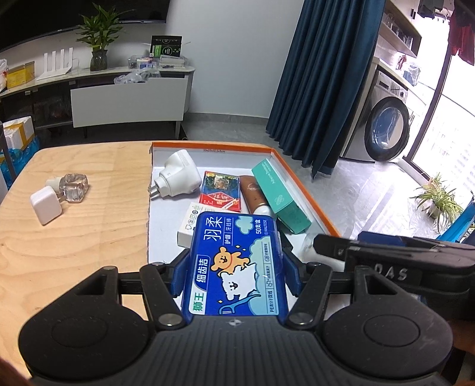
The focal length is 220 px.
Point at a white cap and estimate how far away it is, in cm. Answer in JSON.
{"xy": [53, 183], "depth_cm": 25.2}
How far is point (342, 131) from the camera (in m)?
1.10
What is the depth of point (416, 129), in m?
1.80
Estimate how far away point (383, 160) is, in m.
1.25
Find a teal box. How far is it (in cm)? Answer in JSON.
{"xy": [282, 202], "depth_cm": 27.2}
